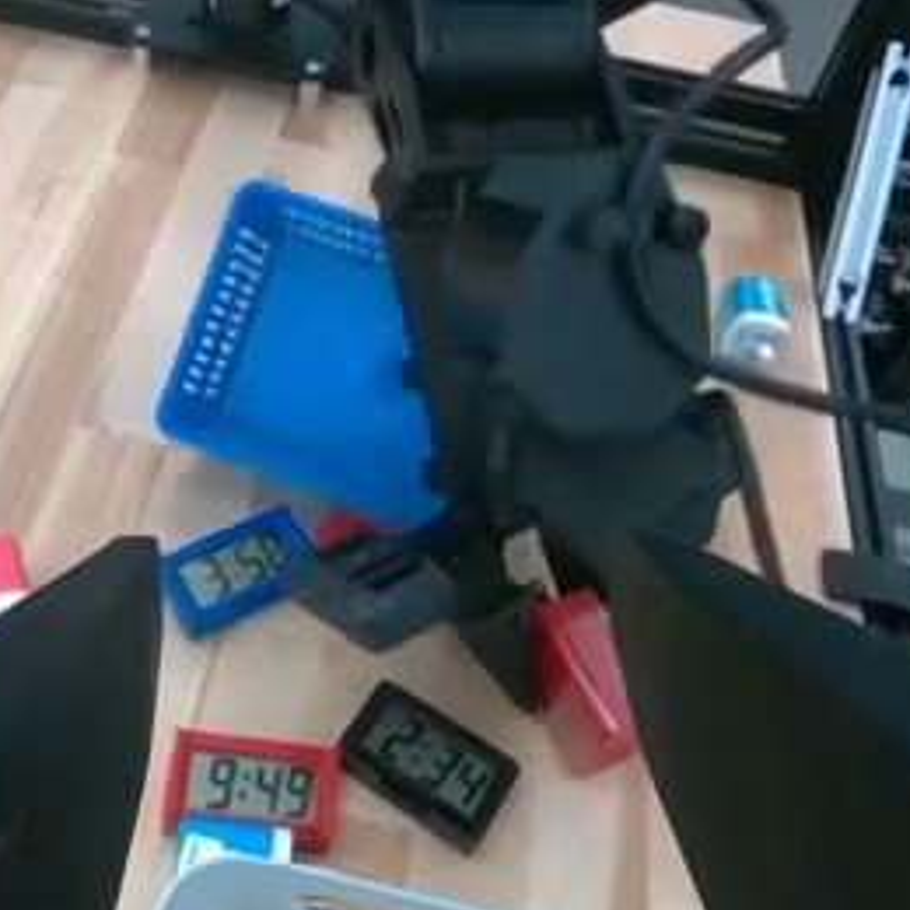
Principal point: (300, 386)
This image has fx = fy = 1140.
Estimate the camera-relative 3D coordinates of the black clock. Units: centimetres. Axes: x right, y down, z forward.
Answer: (5.5, 14.7, 42.7)
